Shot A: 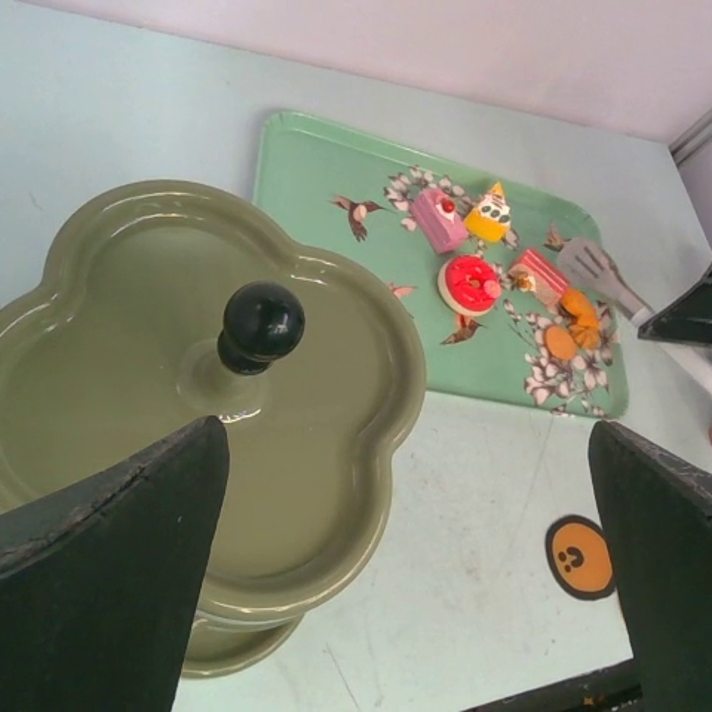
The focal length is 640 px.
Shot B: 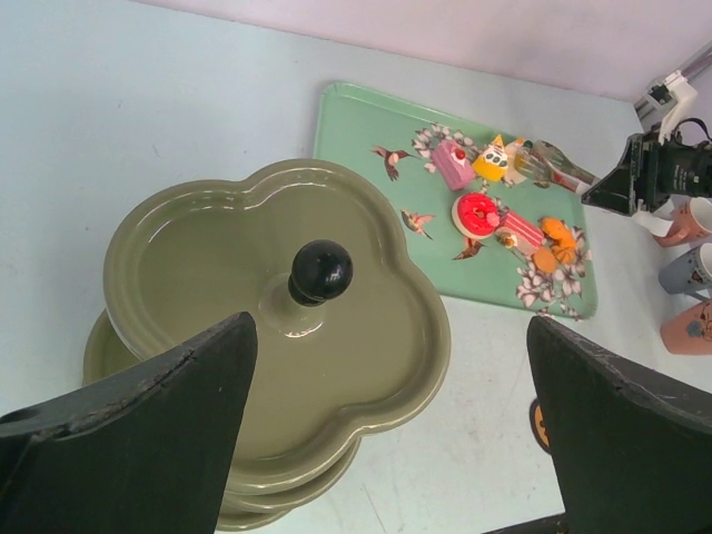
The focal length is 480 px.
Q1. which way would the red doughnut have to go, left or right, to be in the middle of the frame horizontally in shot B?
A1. left

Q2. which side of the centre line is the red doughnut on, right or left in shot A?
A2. right

